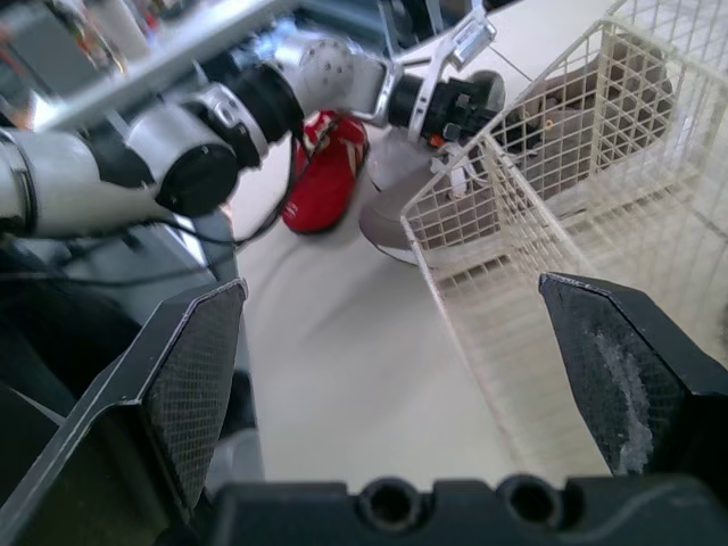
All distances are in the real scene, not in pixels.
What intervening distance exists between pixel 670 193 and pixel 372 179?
260 millimetres

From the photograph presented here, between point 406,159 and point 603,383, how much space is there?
36.8 centimetres

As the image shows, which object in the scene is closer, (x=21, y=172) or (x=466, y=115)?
(x=21, y=172)

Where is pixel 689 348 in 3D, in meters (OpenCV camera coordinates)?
(0.047, 0.011, 0.063)

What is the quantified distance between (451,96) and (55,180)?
29.4 centimetres

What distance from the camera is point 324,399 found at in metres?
0.353

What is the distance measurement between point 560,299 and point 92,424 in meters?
0.086

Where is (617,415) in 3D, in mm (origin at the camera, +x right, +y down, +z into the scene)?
(42, 24, 73)

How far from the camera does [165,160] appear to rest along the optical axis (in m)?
0.304

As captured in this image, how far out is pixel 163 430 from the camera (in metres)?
0.062

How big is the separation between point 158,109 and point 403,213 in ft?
0.628

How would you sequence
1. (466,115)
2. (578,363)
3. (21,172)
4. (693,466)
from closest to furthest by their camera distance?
(693,466)
(578,363)
(21,172)
(466,115)

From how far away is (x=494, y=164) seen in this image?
10.53 inches

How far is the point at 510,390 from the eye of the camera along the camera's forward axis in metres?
0.314

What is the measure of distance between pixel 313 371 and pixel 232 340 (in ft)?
0.944

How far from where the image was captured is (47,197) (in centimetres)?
27.7

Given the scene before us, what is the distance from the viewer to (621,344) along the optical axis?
7.1 cm

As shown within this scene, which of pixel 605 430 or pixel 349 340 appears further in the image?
pixel 349 340

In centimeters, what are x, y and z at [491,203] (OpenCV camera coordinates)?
(9.4, -5.0, 32.7)

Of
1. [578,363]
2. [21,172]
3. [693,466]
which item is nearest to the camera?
[693,466]

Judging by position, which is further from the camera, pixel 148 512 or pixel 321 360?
pixel 321 360

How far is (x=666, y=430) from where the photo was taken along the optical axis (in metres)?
0.062

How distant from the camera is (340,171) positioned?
17.84 inches
